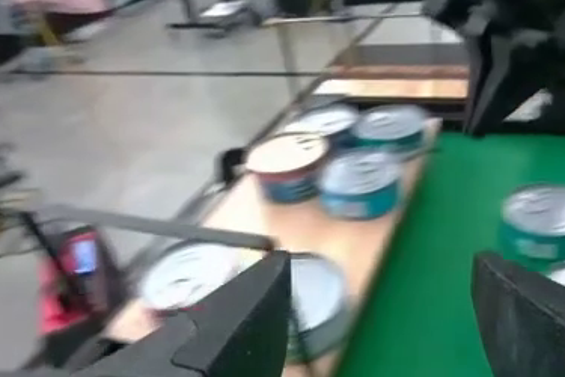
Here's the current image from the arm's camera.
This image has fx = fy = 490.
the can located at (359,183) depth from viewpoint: 0.475 m.
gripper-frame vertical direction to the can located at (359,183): Down.
